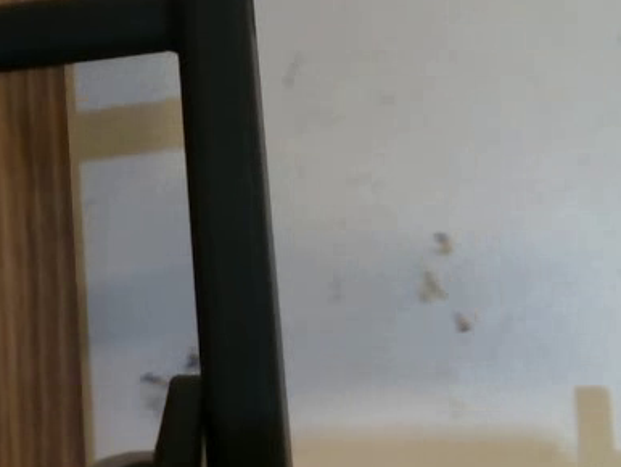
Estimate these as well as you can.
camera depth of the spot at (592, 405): 23.7 cm.
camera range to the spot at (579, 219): 24.4 cm.
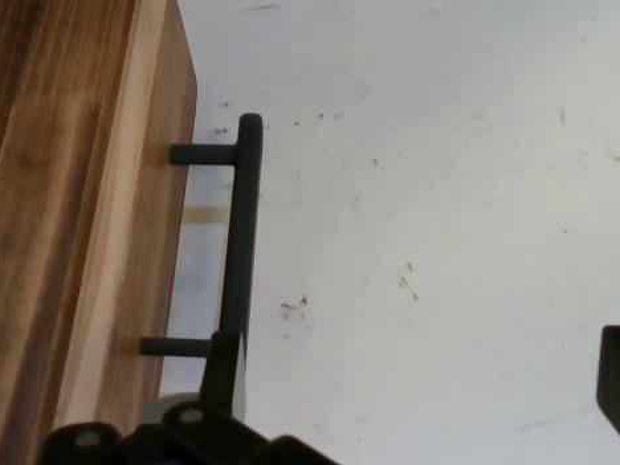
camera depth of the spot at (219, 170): 55.7 cm.
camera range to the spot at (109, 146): 41.0 cm.
